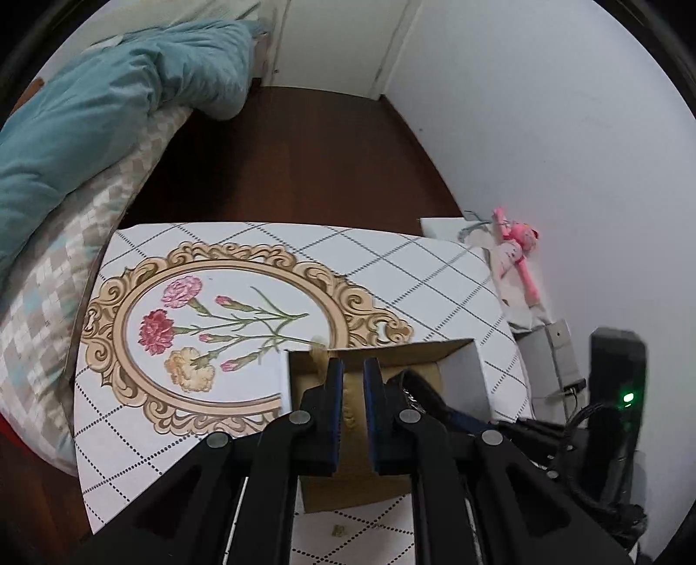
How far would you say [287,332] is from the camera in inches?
10.20

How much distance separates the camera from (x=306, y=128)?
1226 millimetres

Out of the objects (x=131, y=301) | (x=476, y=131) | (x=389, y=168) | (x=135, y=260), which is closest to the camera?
(x=131, y=301)

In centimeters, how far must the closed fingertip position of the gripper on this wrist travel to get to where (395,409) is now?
5.1

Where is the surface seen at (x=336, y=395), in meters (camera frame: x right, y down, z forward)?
(-0.005, 0.036, 0.091)

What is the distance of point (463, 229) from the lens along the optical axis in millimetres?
763

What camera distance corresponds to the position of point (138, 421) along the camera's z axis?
171 mm

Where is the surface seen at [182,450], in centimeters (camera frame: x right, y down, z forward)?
(-15.0, 14.0, 17.4)

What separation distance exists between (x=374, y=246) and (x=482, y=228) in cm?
64.6

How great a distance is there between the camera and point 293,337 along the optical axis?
0.258m

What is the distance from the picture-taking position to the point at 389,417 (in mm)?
79

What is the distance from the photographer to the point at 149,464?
0.509ft

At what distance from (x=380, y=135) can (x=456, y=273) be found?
1.378 metres

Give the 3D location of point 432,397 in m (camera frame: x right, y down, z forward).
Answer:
(0.064, 0.079, 0.188)

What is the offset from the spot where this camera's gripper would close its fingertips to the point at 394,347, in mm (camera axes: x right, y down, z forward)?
(36, 7, 77)

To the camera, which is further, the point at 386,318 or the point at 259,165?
the point at 259,165

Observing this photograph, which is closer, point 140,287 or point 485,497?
point 485,497

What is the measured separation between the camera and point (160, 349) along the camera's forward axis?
21.0 centimetres

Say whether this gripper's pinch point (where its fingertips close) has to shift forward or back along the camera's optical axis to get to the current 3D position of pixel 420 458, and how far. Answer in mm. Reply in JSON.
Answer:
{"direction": "back", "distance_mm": 73}

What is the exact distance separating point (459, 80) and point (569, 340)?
1.213m

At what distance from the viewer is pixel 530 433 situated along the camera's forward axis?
143 mm

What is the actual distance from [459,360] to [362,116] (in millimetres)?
1740

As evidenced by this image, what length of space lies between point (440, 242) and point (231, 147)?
1.096 m

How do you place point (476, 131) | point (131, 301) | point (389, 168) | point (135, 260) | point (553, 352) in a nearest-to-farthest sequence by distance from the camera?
point (131, 301) → point (135, 260) → point (553, 352) → point (476, 131) → point (389, 168)

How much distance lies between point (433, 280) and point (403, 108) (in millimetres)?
1655

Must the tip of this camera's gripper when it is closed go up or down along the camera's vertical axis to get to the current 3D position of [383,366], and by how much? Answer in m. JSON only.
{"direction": "down", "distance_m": 0.034}
